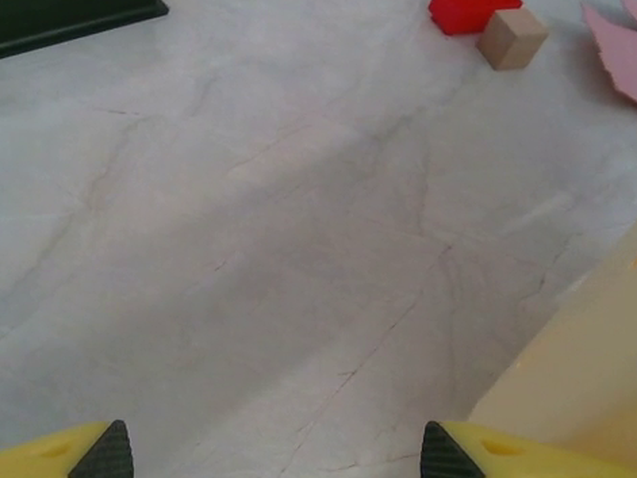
Input: I'm trying to aim at the small wooden cube @ x=511, y=37 — tell me the sideways and up/down shift. Answer in cm.
Output: About 16.8 cm right and 4.4 cm up.
Input: What lateral offset separates the red block @ x=475, y=4 from the gripper's fingertips? Answer in cm.
Output: Close to 15.1 cm right.
Input: Which way in the onboard image, up or down, gets the tool pointing at the red block @ x=475, y=4?
Output: The gripper should go up.
